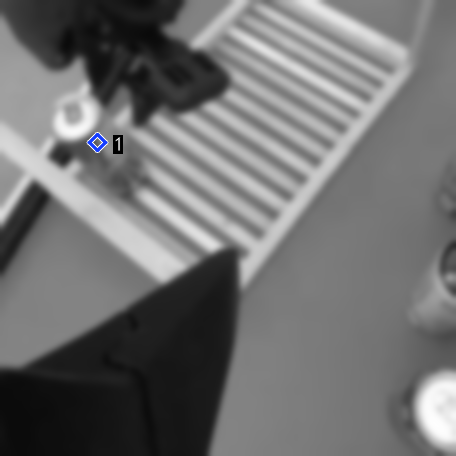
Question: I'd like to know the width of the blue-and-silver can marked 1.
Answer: 49 mm

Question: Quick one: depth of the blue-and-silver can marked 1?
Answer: 463 mm

